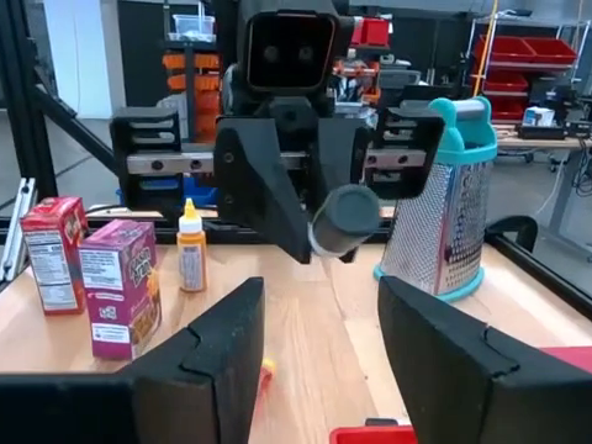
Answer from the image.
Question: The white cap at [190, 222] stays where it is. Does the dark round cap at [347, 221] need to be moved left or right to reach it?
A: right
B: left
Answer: B

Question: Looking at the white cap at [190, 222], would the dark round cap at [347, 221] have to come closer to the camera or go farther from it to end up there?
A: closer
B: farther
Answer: B

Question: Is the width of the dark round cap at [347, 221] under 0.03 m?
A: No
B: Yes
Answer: B

